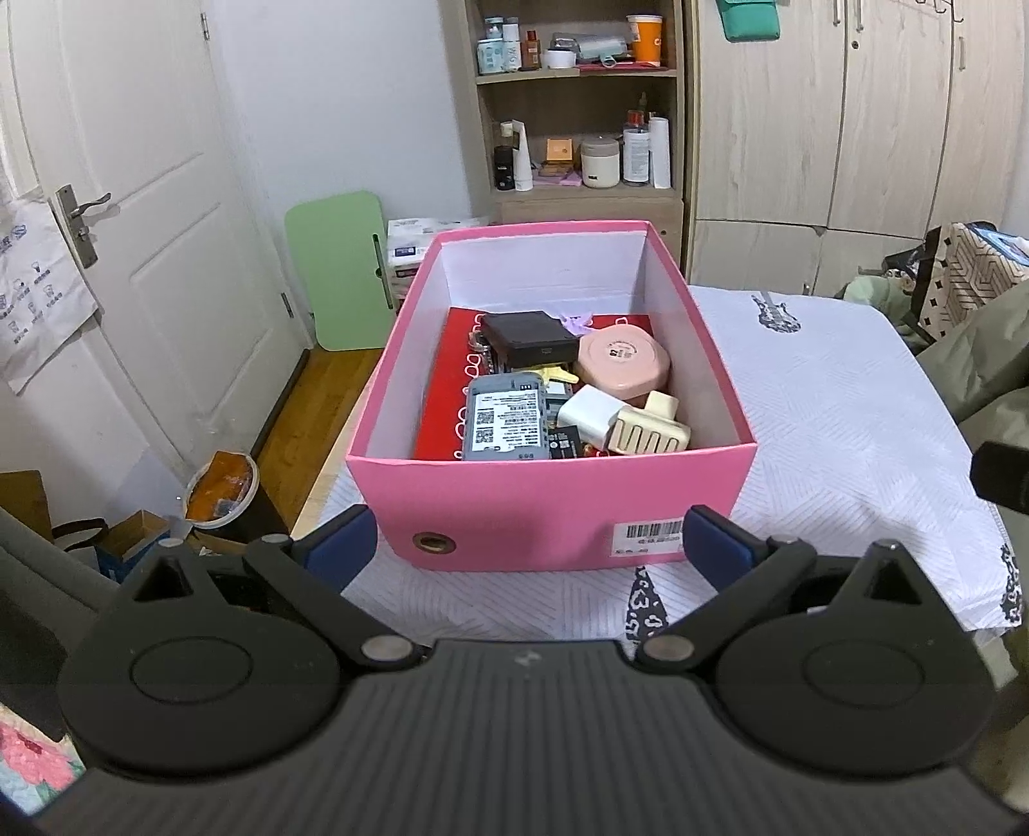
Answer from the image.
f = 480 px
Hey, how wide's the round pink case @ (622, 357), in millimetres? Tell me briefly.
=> Width-wise, the round pink case @ (622, 357) comes in at 78mm.
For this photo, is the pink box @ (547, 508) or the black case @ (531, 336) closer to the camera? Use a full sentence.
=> Comparing how far the pink box @ (547, 508) and the black case @ (531, 336) are from the camera, the nearer is the pink box.
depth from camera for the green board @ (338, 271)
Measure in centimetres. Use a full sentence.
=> The range from the camera to the green board @ (338, 271) is 155.5cm.
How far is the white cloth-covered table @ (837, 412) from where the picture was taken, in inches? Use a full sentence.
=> In this image, the depth of the white cloth-covered table @ (837, 412) is roughly 14.4in.
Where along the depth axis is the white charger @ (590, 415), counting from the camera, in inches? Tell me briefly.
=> The depth of the white charger @ (590, 415) is 13.8in.
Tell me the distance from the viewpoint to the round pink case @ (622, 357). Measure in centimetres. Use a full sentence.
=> Along the camera's viewing axis, the round pink case @ (622, 357) is 39.0cm out.
